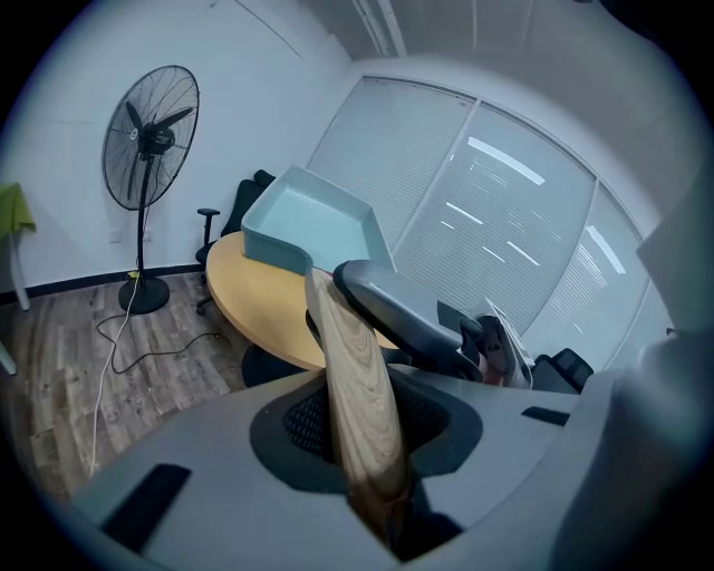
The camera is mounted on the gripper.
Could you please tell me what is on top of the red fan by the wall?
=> The fan is black, not red.
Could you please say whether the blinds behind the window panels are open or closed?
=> The blinds appear to be closed.
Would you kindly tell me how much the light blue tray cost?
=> I'm sorry, but the price of the tray can't be told from a photo.
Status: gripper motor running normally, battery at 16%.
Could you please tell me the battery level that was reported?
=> The reported battery level is 16%.
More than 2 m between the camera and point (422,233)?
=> No.
